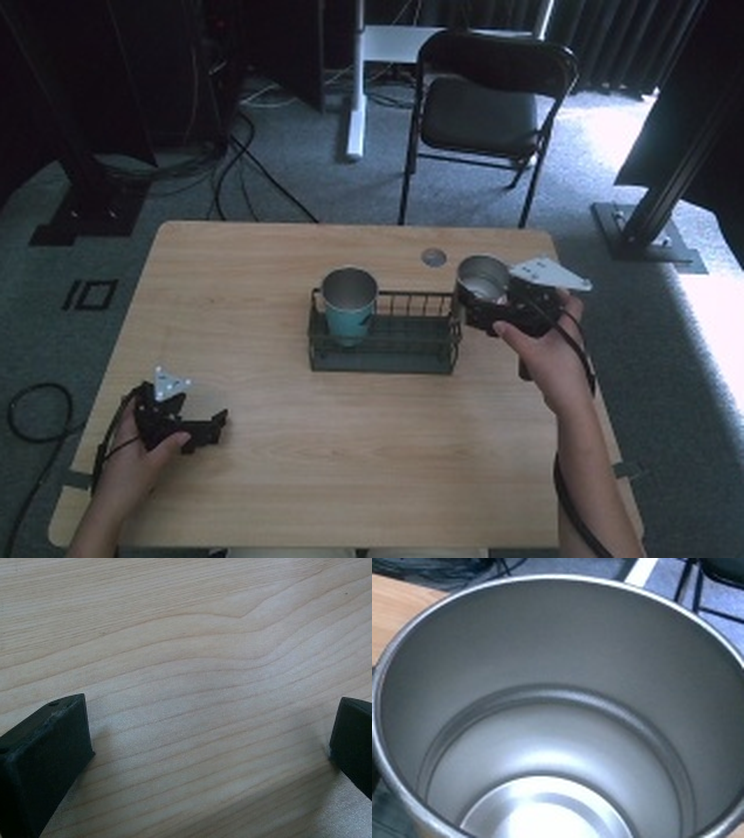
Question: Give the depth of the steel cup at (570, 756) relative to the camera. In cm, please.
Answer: About 13.6 cm.

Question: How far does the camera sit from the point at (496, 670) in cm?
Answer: About 11.6 cm.

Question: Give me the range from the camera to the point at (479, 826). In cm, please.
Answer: About 13.0 cm.

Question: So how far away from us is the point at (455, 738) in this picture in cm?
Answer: About 11.8 cm.

